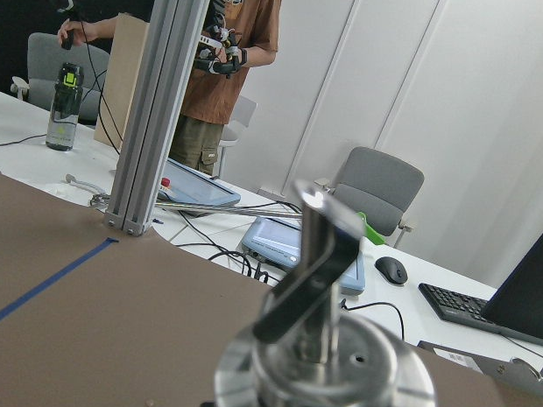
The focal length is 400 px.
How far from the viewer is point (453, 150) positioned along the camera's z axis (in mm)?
2333

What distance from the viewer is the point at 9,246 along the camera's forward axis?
1.676ft

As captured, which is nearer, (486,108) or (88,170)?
(88,170)

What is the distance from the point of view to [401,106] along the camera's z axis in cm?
231.3

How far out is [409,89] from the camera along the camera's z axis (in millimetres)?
2283

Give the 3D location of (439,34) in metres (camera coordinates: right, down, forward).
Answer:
(0.906, -0.914, 2.180)

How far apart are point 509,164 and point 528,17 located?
77.9 centimetres

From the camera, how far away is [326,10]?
2.251 meters

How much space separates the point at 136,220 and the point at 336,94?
6.417 ft

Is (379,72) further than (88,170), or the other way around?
(379,72)

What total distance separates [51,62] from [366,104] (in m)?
1.761

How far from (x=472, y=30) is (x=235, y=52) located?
4.885ft

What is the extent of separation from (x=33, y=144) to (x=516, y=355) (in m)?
1.300

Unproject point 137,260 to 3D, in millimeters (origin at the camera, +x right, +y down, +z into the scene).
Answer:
(-191, 81, 576)

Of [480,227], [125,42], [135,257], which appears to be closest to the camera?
[135,257]

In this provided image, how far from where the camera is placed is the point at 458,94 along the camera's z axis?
2.245 m

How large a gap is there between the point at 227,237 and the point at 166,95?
1.547 ft

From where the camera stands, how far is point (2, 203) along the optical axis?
0.592 meters

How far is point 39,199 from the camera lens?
0.638 meters

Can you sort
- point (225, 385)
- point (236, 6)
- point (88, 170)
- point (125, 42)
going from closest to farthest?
1. point (225, 385)
2. point (88, 170)
3. point (125, 42)
4. point (236, 6)

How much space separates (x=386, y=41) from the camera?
2.235 m

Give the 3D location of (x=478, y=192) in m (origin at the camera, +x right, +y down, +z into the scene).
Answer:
(1.212, -0.067, 2.371)
